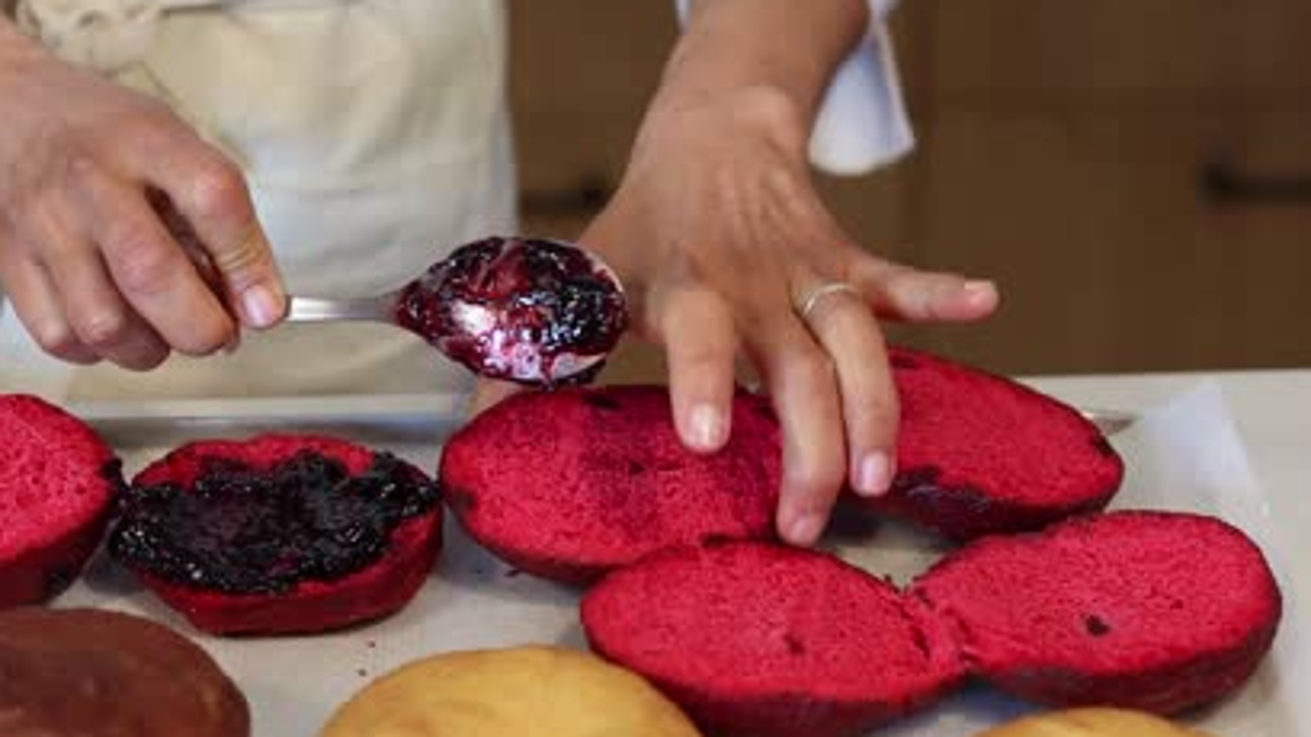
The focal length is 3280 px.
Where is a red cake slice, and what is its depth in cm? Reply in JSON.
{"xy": [770, 642], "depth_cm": 80.8}
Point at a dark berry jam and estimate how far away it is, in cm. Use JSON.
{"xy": [270, 523], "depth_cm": 84.2}
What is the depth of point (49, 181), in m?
0.850
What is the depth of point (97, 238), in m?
0.836
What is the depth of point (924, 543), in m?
0.878
